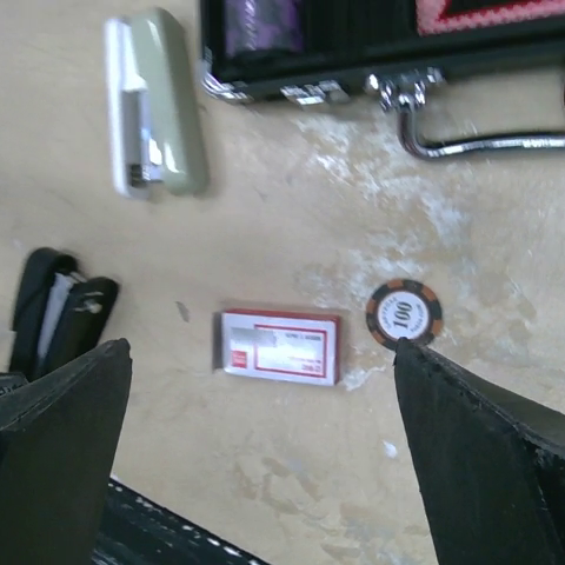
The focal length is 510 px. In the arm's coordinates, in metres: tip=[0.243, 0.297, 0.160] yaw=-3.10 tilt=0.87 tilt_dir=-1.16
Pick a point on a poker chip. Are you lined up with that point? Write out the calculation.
Poker chip: at (405, 306)
Spot straight below the gripper: (365, 330)
Gap right in the picture ≈ 0.022 m
Gap up in the picture ≈ 0.014 m
Picture right, in the arm's axes = (cos(yaw), sin(yaw)) = (cos(-3.10), sin(-3.10)) = (-0.999, -0.042)
Picture up, in the arm's axes = (-sin(yaw), cos(yaw)) = (0.042, -0.999)
Move = gap right * picture right + gap up * picture up = 0.022 * (-0.999, -0.042) + 0.014 * (0.042, -0.999) = (-0.021, -0.015) m
Target = tip + move = (0.243, 0.297) + (-0.021, -0.015) = (0.222, 0.282) m
Length of the move = sqrt((-0.021)^2 + (-0.015)^2) = 0.026 m
Lined up (within 0.02 m)? 0.026 >= 0.02, so no
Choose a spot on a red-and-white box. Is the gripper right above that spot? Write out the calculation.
Red-and-white box: at (277, 346)
Spot straight below the gripper: (365, 330)
Gap right in the picture ≈ -0.047 m
Gap up in the picture ≈ -0.010 m
Picture right, in the arm's axes = (cos(yaw), sin(yaw)) = (cos(-3.10), sin(-3.10)) = (-0.999, -0.042)
Picture up, in the arm's axes = (-sin(yaw), cos(yaw)) = (0.042, -0.999)
Move = gap right * picture right + gap up * picture up = -0.047 * (-0.999, -0.042) + (-0.010) * (0.042, -0.999) = (0.047, 0.012) m
Target = tip + move = (0.243, 0.297) + (0.047, 0.012) = (0.290, 0.309) m
Length of the move = sqrt(0.047^2 + 0.012^2) = 0.049 m
Lined up (within 0.02 m)? 0.049 >= 0.02, so no
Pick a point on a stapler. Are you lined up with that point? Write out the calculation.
Stapler: at (155, 132)
Spot straight below the gripper: (365, 330)
Gap right in the picture ≈ -0.110 m
Gap up in the picture ≈ 0.112 m
Picture right, in the arm's axes = (cos(yaw), sin(yaw)) = (cos(-3.10), sin(-3.10)) = (-0.999, -0.042)
Picture up, in the arm's axes = (-sin(yaw), cos(yaw)) = (0.042, -0.999)
Move = gap right * picture right + gap up * picture up = -0.110 * (-0.999, -0.042) + 0.112 * (0.042, -0.999) = (0.115, -0.107) m
Target = tip + move = (0.243, 0.297) + (0.115, -0.107) = (0.358, 0.190) m
Length of the move = sqrt(0.115^2 + (-0.107)^2) = 0.157 m
Lined up (within 0.02 m)? 0.157 >= 0.02, so no
